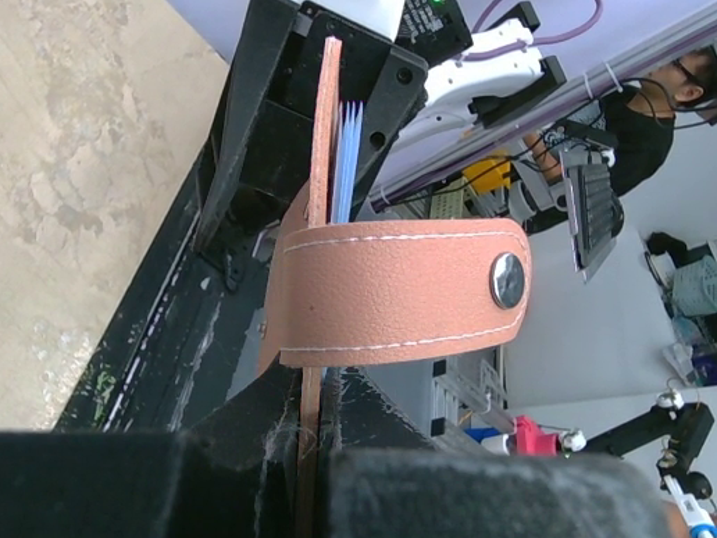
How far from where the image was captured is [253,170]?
0.941 feet

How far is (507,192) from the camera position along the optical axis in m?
1.59

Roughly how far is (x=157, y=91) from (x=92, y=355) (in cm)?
36.1

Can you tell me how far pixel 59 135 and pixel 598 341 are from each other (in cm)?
310.7

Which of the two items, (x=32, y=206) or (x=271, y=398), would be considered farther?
(x=32, y=206)

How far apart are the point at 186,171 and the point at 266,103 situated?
0.46 metres

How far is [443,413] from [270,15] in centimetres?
82.3

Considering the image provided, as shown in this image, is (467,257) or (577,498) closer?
(577,498)

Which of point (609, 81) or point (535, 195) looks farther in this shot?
point (535, 195)

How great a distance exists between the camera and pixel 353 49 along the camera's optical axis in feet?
0.83

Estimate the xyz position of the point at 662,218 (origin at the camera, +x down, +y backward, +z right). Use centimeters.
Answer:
(-28.8, -308.6, 174.5)

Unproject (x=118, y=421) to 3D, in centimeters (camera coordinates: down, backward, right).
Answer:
(14.1, -49.9, -22.1)

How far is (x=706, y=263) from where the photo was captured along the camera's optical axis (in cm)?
305.3

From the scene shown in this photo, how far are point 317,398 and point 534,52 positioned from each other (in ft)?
1.68

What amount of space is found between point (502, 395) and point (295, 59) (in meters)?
3.29

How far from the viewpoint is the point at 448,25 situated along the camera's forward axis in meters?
0.33

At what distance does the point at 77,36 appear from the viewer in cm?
61.4

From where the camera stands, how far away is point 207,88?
2.528 feet

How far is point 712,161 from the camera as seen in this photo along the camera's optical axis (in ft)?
9.00

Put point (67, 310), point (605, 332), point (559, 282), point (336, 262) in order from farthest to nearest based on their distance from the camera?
point (559, 282) > point (605, 332) > point (67, 310) > point (336, 262)

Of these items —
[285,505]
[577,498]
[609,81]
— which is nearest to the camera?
[577,498]

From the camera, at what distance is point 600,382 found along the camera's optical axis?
2.96 metres

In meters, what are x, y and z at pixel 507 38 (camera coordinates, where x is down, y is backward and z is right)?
(-0.218, -0.501, 0.141)
